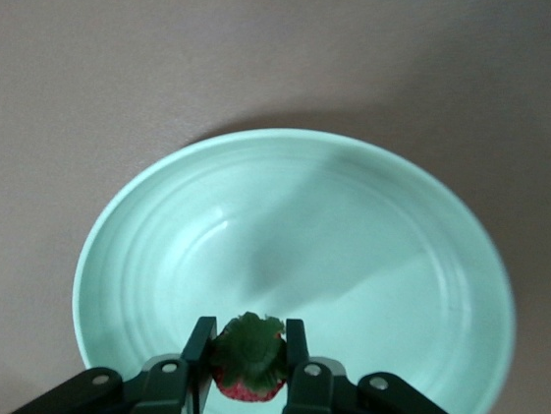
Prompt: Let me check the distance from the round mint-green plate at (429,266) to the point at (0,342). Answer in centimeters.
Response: about 24.3 centimetres

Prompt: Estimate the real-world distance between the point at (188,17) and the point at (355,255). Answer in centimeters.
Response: about 12.6 centimetres

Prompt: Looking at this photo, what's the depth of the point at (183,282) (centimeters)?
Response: about 19.3 centimetres

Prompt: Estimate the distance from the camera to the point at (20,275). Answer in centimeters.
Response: about 20.4 centimetres

